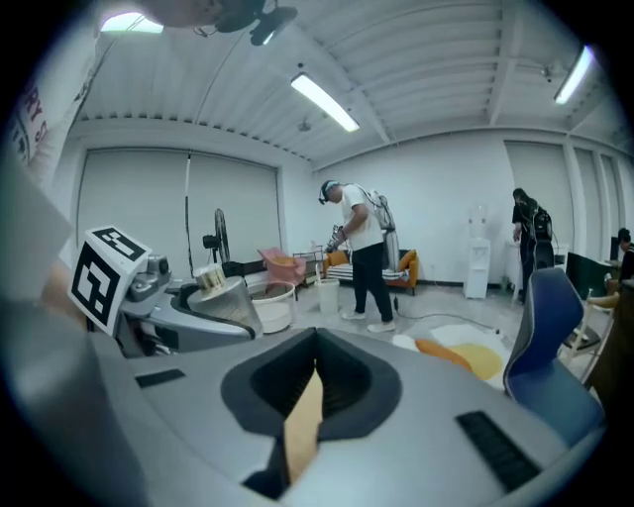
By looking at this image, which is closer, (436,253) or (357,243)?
(357,243)

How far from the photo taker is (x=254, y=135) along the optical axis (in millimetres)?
2177

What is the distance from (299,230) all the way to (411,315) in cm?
272.2

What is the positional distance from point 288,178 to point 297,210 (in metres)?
0.74

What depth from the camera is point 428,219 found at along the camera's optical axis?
233.6 centimetres

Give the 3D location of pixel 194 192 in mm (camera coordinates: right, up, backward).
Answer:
(-2013, 974, -1887)

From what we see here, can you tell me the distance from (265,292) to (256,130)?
2699mm

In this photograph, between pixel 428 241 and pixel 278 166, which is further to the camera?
pixel 278 166

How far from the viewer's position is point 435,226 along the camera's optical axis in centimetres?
227.9

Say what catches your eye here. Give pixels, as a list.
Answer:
- container (223,288)

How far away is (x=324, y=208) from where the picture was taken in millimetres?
3680

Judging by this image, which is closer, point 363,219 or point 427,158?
point 363,219

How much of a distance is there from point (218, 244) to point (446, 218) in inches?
139.06

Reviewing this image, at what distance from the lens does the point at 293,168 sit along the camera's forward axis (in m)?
3.14

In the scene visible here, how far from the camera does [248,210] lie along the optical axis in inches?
104.64

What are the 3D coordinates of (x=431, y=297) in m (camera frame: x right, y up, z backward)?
(1.704, -0.682, -1.929)

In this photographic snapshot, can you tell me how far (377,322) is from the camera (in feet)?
5.12

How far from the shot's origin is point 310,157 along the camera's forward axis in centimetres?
332.7
